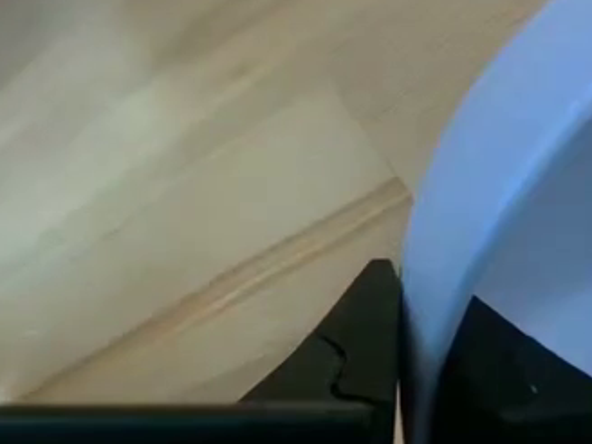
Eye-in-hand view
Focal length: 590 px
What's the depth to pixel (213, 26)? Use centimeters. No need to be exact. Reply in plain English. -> About 13 cm from the camera.
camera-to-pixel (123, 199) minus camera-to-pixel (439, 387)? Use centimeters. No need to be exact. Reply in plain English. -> 8 cm more distance.
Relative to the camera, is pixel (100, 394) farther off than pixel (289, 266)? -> Yes
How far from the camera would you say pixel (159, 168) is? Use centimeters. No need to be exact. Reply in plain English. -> 15 cm.
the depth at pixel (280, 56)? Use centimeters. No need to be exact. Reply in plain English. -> Somewhere near 14 cm.
